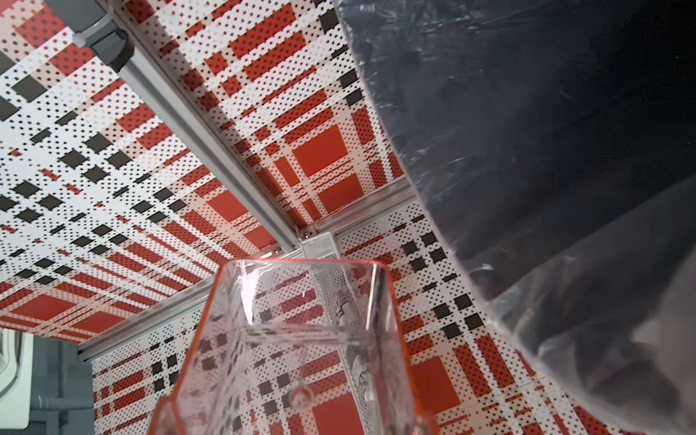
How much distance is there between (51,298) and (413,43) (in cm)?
66.7

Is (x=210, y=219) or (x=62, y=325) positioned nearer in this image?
(x=210, y=219)

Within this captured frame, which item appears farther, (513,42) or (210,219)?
(210,219)

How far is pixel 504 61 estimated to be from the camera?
0.212 metres

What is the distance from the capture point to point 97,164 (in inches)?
16.09

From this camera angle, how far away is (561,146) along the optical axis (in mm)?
203

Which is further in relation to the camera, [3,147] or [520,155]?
[3,147]

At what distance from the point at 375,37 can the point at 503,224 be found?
0.372 feet

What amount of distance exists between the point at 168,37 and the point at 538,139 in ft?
1.053

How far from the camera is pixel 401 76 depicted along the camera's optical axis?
0.222 metres

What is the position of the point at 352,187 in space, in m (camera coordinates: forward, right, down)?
(0.670, 0.004, -0.047)

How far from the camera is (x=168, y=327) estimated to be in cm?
71.8

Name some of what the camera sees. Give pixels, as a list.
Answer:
- clear pink tray [296, 377]
- clear plastic liner [569, 82]

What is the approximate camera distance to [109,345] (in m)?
0.716

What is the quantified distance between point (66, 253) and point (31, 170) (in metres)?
0.166

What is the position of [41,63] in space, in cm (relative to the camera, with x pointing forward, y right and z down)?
(30.8, -27.2, -12.7)

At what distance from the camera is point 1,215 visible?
1.316 ft

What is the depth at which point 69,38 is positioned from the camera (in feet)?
1.000
